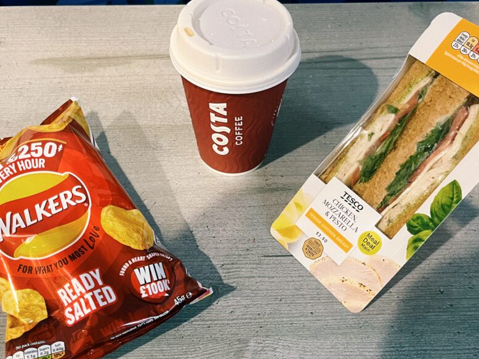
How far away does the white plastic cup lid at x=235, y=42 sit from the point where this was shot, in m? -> 0.368
